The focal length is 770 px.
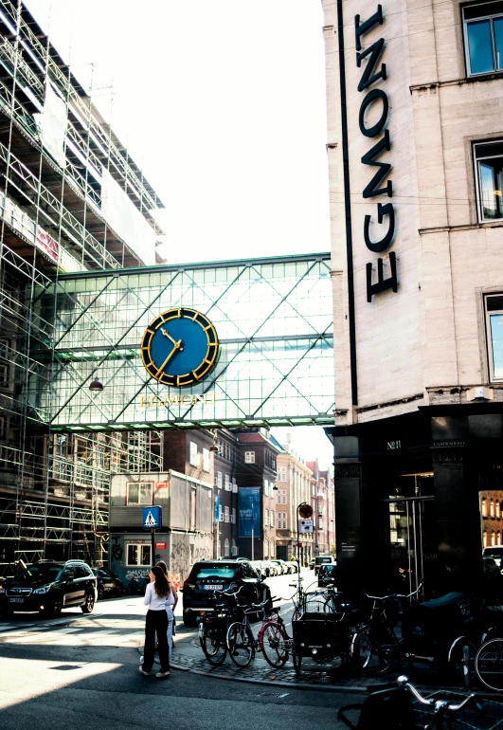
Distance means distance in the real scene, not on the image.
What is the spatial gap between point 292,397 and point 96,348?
29.5ft

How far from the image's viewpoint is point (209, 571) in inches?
817

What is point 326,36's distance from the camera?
21188 mm

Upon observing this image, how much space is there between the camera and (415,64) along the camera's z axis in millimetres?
17766

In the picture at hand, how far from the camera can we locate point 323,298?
3155 centimetres

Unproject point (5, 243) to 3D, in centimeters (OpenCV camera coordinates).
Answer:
(-1095, -541, 3406)

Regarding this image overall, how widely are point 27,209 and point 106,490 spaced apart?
17.2 meters

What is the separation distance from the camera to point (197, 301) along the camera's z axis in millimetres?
32906

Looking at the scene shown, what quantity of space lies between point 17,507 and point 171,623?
18494 millimetres

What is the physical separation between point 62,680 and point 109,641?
5709 millimetres

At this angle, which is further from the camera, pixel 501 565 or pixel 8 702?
pixel 501 565

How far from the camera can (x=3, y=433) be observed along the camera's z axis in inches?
1288

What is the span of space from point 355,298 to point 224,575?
8154mm

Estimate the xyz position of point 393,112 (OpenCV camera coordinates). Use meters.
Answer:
(3.44, -6.12, 18.56)

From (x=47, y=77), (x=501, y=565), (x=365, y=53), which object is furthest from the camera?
(x=47, y=77)

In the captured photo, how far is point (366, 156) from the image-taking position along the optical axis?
63.1 feet

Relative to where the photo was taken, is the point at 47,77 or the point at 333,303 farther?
the point at 47,77

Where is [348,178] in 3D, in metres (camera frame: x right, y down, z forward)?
(2.52, -4.86, 19.98)

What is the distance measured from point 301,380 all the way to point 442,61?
1554 centimetres

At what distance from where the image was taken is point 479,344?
52.0ft

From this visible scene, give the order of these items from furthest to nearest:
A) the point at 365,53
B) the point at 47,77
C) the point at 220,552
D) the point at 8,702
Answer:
the point at 220,552 → the point at 47,77 → the point at 365,53 → the point at 8,702

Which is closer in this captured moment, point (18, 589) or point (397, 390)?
point (397, 390)

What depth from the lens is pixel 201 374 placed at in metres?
31.6
